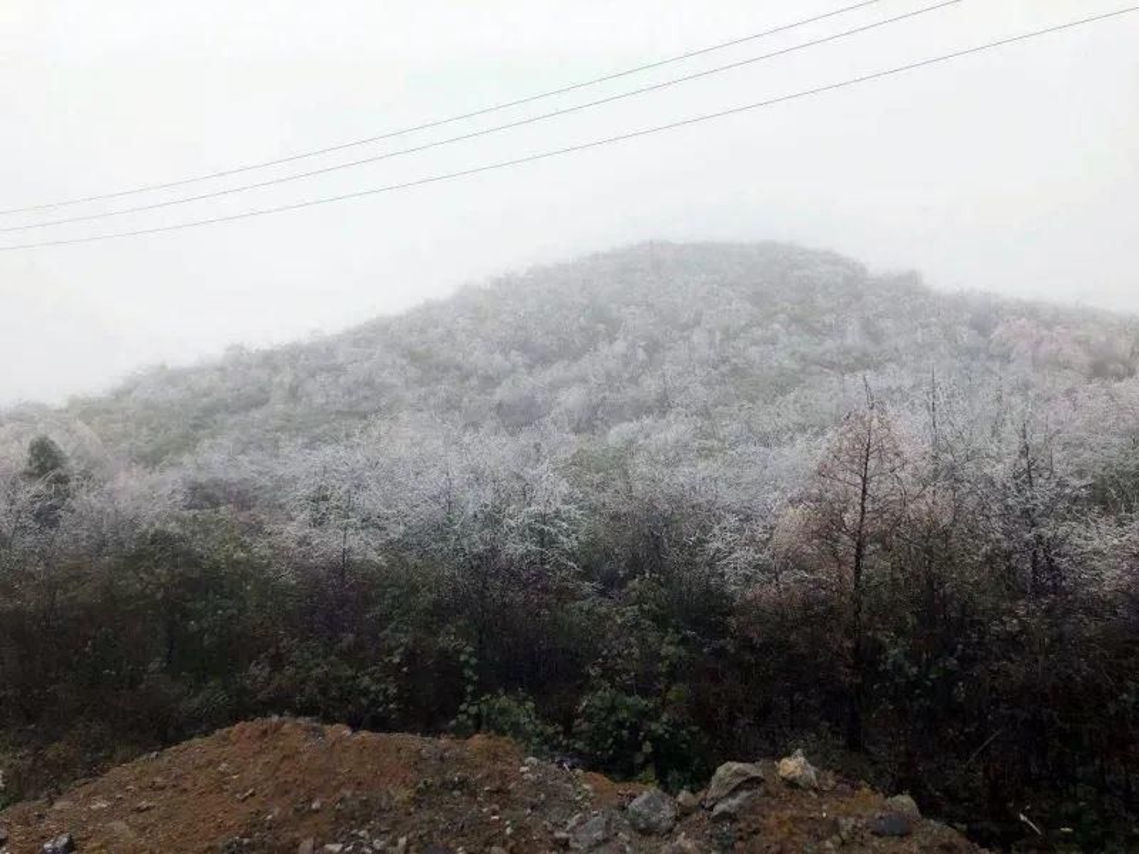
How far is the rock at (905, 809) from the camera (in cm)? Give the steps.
Edge pixels: (886, 800), (921, 816)
True size ≈ 34.1 cm
Size in pixels = √((921 − 886)² + (816 − 800)²) = 38 px
Focal length ≈ 670 px
Depth = focal length × true size / size in pixels = 670 × 34.1 / 38 = 601.2 cm
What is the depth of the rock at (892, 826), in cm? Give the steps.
Edge pixels: (870, 824), (914, 824)
True size ≈ 36.5 cm
Size in pixels = 914 − 870 = 44 px
Depth = focal length × true size / size in pixels = 670 × 36.5 / 44 = 555.8 cm
